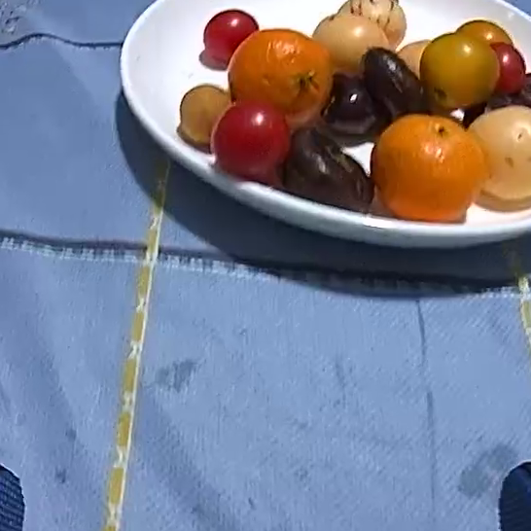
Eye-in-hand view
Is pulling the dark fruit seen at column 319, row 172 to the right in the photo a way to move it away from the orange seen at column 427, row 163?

no

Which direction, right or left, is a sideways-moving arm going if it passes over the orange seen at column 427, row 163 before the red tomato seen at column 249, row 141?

left

